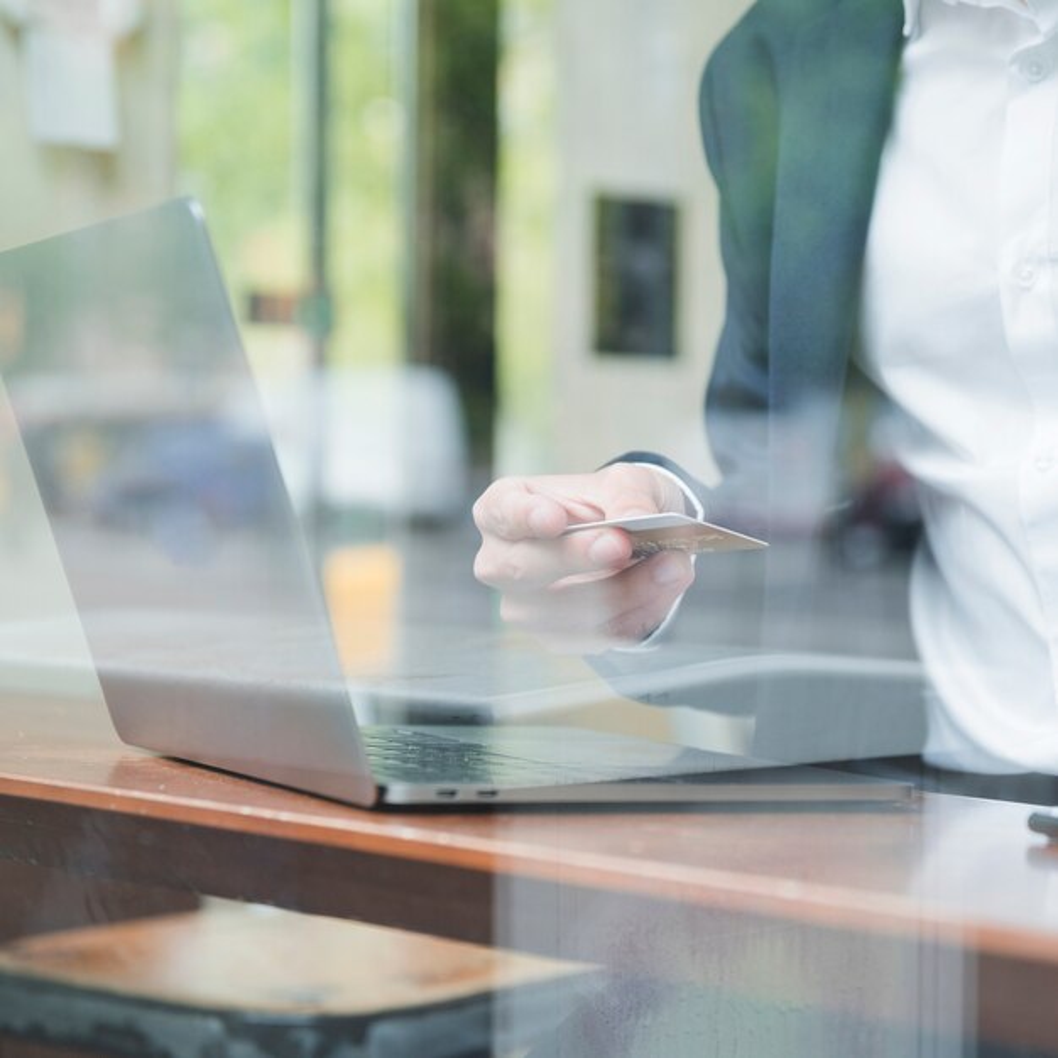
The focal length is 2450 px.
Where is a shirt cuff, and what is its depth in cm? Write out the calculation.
Location: (678, 602)
Edge pixels: (649, 649), (681, 479)
Size in the image = √((681 - 649)² + (649 - 479)²) = 173 px
Actual size ≈ 8.1 cm
Distance = focal length × actual size / size in the image = 2450 × 8.1 / 173 = 114.7 cm
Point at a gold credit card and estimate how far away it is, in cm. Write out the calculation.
Location: (673, 534)
Edge pixels: (570, 526), (766, 545)
Size in the image = √((766 - 570)² + (545 - 526)²) = 197 px
Actual size ≈ 7.8 cm
Distance = focal length × actual size / size in the image = 2450 × 7.8 / 197 = 97.0 cm
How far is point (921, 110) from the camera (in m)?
1.24
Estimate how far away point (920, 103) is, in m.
1.24
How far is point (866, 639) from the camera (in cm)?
140.2
